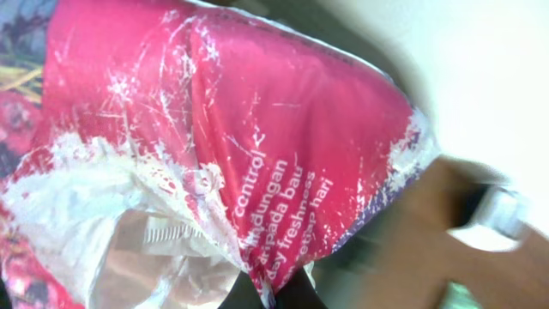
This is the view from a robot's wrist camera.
Query: Is pixel [471, 233] out past 30 cm from the camera?
1. No
2. Yes
Result: 2
Query: How much distance separates the camera from pixel [527, 186]?
1. 99.6 cm
2. 54.9 cm
Result: 2
Query: Work out how far pixel [469, 105] is from the camera's viewpoint.
1. 48.1 cm
2. 71.1 cm
Result: 1
Query: How much distance lies between pixel [481, 79] and pixel [469, 105], point to point?
1. 3.9 cm
2. 2.4 cm
3. 10.5 cm
4. 6.4 cm
Result: 4
Query: How much distance separates the camera from pixel [481, 79]?
1. 42.8 cm
2. 87.9 cm
Result: 1
Query: Hey, which is nearer the camera, pixel [526, 53] or pixel [453, 143]?
1. pixel [526, 53]
2. pixel [453, 143]
Result: 1
Query: distance camera pixel [414, 217]
1. 36.5 cm
2. 53.9 cm
Result: 2
